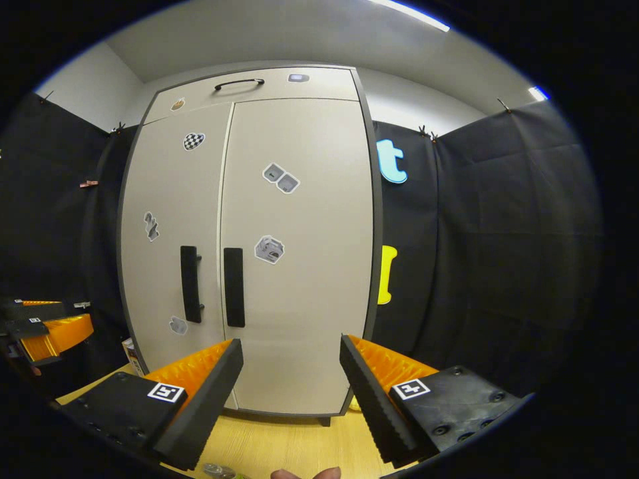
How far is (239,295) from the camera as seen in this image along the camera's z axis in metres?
0.294

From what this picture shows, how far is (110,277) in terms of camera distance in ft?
1.589

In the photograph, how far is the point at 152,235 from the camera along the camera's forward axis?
29.8cm

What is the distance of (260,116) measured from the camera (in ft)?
1.050

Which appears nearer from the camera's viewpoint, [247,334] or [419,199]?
[247,334]

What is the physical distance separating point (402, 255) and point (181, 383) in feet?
3.382

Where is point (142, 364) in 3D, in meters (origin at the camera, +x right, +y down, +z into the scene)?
(-0.437, 0.369, 0.309)

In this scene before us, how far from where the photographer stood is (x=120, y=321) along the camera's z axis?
487mm

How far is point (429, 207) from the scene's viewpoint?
3.322ft

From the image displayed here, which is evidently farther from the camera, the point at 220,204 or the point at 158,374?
the point at 220,204

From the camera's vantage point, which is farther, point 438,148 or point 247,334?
point 438,148

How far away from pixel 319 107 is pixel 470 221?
2.877 feet

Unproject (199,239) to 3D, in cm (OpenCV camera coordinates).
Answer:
(-19.5, -0.2, 30.9)

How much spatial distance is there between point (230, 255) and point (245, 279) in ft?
0.176

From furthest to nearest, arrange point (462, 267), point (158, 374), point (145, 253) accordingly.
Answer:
point (462, 267) → point (145, 253) → point (158, 374)

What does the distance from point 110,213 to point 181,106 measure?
53.7 centimetres

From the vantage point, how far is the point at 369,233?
0.355 meters

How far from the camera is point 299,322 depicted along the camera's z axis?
1.099 feet

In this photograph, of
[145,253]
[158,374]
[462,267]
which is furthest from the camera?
[462,267]

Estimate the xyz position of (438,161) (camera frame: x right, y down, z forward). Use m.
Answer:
(0.697, -0.493, 1.008)

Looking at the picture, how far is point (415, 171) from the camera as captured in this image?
0.994 metres

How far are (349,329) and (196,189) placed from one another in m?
0.387

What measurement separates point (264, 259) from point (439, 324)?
103.2cm
